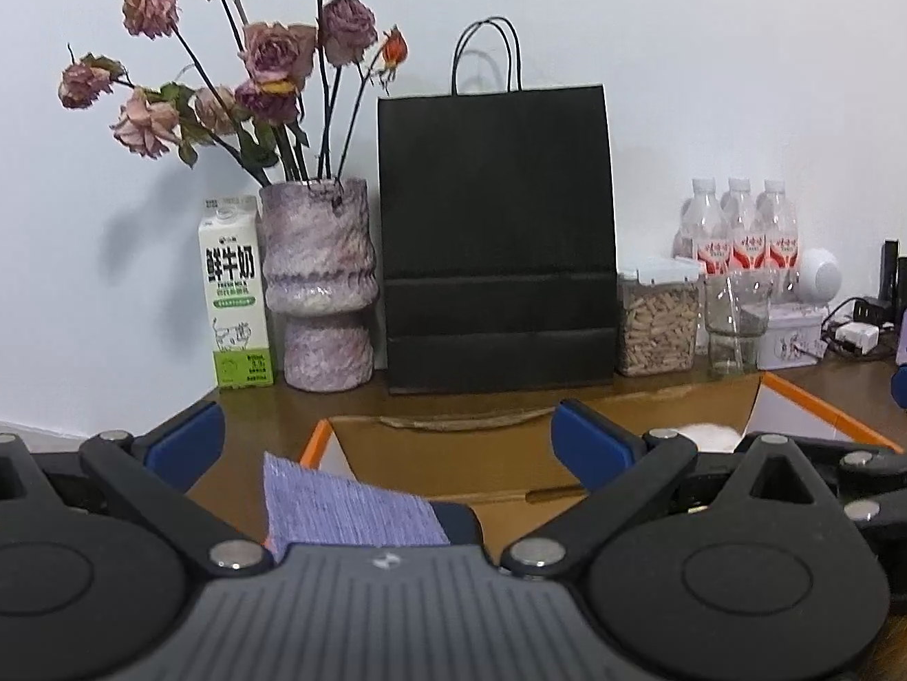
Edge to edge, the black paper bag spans 25.5 cm.
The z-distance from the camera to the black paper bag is 53.9 cm.
